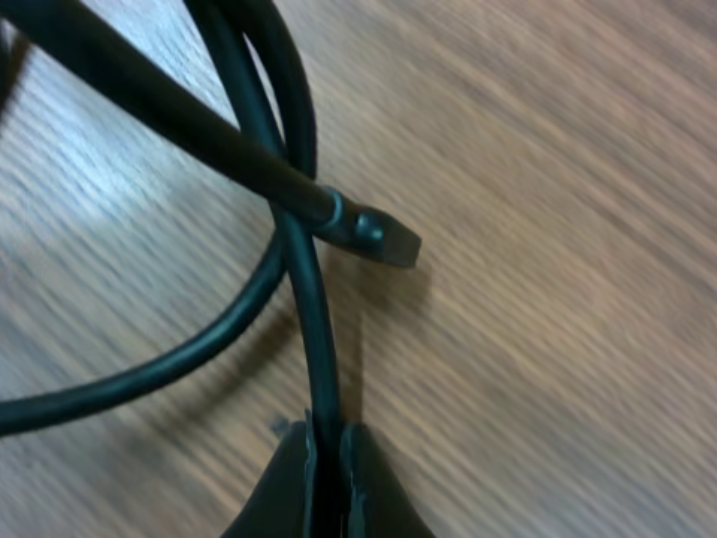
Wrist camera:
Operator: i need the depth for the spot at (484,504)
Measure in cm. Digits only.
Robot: 10
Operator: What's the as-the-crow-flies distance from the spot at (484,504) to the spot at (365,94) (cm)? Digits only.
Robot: 9
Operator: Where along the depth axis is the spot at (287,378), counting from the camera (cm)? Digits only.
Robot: 10
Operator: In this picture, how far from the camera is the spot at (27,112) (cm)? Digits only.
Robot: 11
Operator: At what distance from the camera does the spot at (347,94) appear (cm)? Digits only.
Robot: 11
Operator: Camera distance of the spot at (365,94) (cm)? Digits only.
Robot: 11
